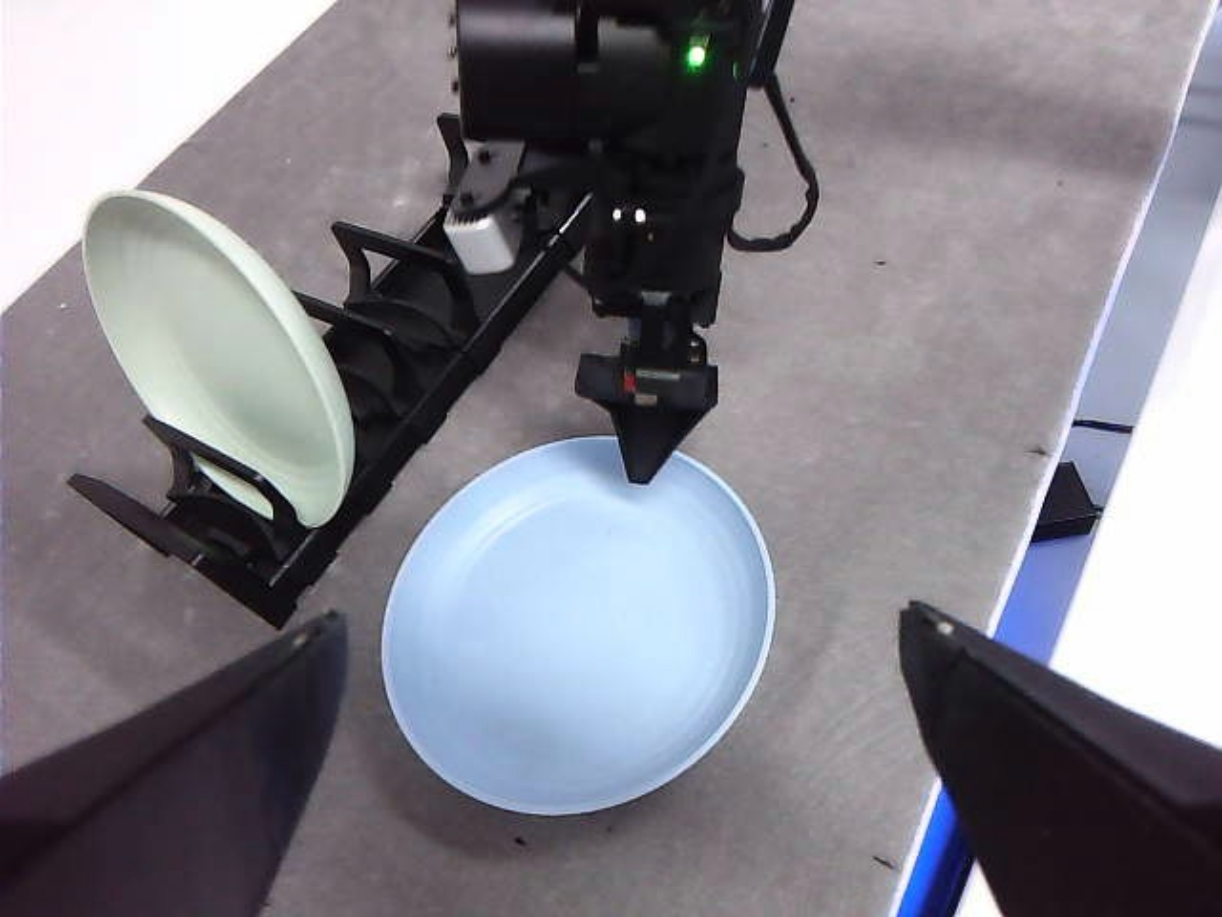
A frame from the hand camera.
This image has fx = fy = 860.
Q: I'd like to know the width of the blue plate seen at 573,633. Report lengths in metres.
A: Approximately 0.198 m.
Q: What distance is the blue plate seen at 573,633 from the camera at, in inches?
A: Its depth is about 17.6 in.
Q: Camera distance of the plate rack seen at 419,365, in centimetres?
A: The depth is 55.4 cm.
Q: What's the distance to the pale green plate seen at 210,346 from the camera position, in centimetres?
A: That's 49.0 cm.
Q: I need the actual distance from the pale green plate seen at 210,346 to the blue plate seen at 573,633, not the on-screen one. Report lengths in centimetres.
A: Around 26.1 cm, point to point.
